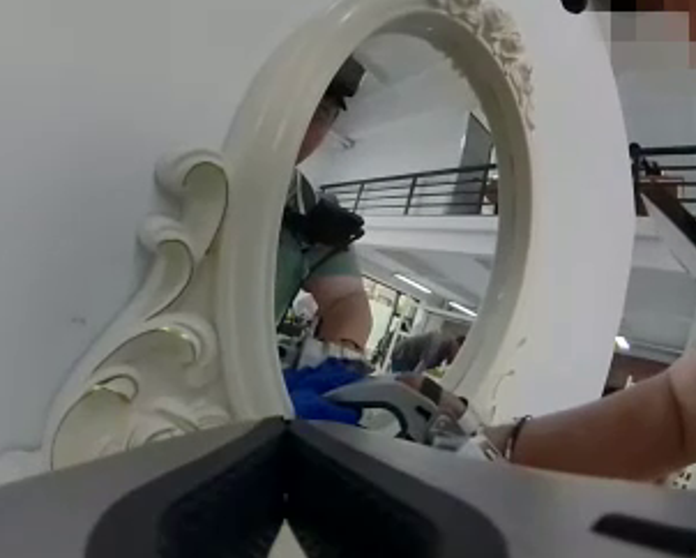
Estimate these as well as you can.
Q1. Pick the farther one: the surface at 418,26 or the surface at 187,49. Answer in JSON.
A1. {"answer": "surface at 418,26"}

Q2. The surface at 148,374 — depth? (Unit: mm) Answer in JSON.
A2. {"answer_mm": 237}

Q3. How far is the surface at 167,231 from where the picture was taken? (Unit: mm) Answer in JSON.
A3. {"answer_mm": 224}

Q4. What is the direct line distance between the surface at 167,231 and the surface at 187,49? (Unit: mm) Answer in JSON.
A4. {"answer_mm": 163}

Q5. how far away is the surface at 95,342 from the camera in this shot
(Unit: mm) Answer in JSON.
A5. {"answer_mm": 227}

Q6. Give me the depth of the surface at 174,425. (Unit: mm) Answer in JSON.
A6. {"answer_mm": 245}

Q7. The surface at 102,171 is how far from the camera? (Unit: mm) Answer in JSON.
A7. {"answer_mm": 215}

